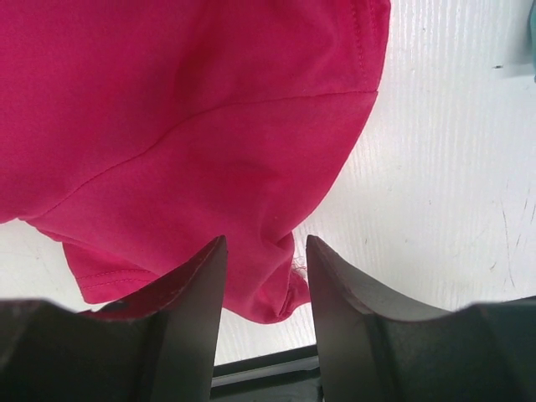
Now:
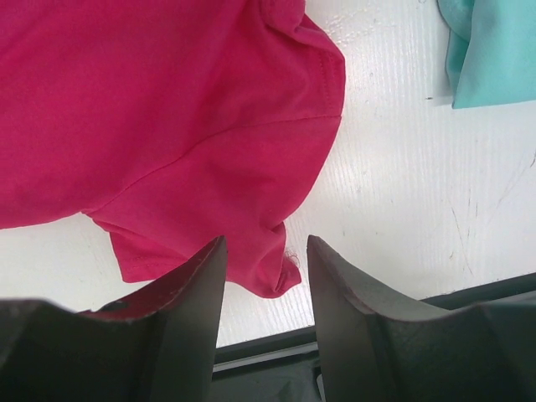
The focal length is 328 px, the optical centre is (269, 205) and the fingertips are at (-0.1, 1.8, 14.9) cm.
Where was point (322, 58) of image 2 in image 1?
[357, 3]
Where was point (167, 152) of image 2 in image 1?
[133, 138]
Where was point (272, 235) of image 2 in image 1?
[277, 251]
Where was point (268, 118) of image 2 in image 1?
[275, 92]
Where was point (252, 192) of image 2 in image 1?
[251, 192]
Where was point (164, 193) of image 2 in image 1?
[130, 196]
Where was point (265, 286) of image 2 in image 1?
[267, 308]
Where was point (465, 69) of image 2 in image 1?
out of view
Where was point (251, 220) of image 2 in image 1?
[250, 231]
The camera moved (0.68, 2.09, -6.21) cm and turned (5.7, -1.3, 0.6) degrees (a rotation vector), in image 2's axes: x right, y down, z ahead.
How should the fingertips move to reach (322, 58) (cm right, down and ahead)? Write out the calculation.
Match in image 1: (357, 3)
Lens distortion: small
With the camera's turn undone = (357, 3) rotated by (-5.7, 1.3, -0.6) degrees = (358, 44)
Shift in x = 358 − 322 = 36 px
Pixels from centre = 358 − 269 = 89 px
Depth = (focal length × move right − pixels from centre × move ahead) ÷ shift = (328 × 0.68 − 89 × (-6.21)) ÷ 36 = (223.04 − (-552.69)) ÷ 36 = 775.73 ÷ 36 = 21.5 cm
Right of the camera ≈ 3.6 cm
Down from the camera ≈ -9.8 cm
From the fingertips = (right, down, depth) − fingertips = (3.6, -9.8, 21.5) − (-0.1, 1.8, 14.9) = (3.7, -11.6, 6.6) cm
Between the fingers? no
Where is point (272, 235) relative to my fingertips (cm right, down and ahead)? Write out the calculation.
Match in image 1: (277, 251)
Lens distortion: small
With the camera's turn undone = (277, 251) rotated by (-5.7, 1.3, -0.6) degrees = (285, 285)
Shift in y = 285 − 235 = 50 px
Pixels from centre = 285 − 205 = 80 px
Depth = (focal length × move down − pixels from centre × move ahead) ÷ shift = (328 × 2.09 − 80 × (-6.21)) ÷ 50 = (685.52 − (-496.8)) ÷ 50 = 1182.32 ÷ 50 = 23.6 cm
Right of the camera = (x − centre x) × depth ÷ focal length = (272 − 269) × 23.6 ÷ 328 = 0.2 cm
Down from the camera = (y − centre y) × depth ÷ focal length = (235 − 205) × 23.6 ÷ 328 = 2.2 cm
From the fingertips = (right, down, depth) − fingertips = (0.2, 2.2, 23.6) − (-0.1, 1.8, 14.9) = (0.3, 0.4, 8.7) cm
Between the fingers? no
